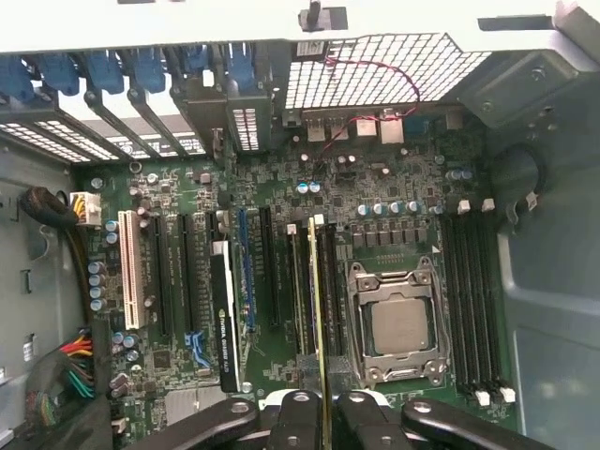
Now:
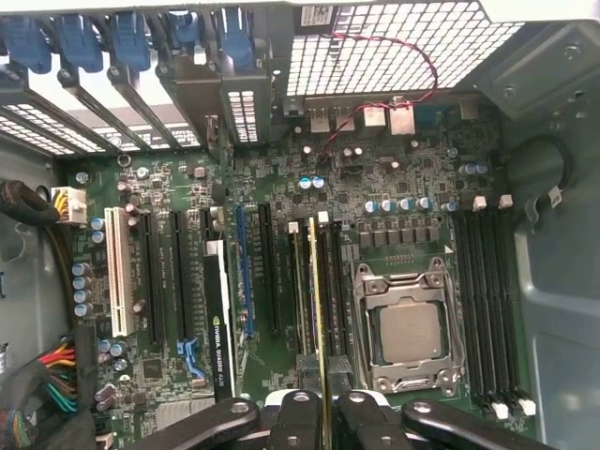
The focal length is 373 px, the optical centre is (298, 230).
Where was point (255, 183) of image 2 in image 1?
[256, 188]
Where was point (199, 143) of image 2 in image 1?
[204, 151]
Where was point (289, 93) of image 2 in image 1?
[287, 106]
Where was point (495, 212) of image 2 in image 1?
[478, 215]
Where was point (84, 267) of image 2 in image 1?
[99, 266]
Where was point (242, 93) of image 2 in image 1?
[245, 110]
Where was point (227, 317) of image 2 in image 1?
[231, 310]
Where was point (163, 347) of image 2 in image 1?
[171, 339]
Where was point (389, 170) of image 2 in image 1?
[381, 175]
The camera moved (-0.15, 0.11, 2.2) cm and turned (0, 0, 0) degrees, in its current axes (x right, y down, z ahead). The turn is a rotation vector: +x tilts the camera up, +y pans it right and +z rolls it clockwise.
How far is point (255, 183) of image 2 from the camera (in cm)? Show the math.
Same point in image 1: (256, 188)
Lens distortion: small
Corrected for the turn = (256, 188) rotated by (0, 0, 0) degrees = (256, 188)
Parallax in y = 188 - 183 = 5 px, too small to triangulate
Depth by eye ~ 26.9 cm
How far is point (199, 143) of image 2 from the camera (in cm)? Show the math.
Same point in image 1: (204, 151)
Lens distortion: small
Corrected for the turn = (204, 151) rotated by (0, 0, 0) degrees = (204, 151)
Parallax in y = 151 - 143 = 8 px, too small to triangulate
Depth by eye ~ 25.8 cm
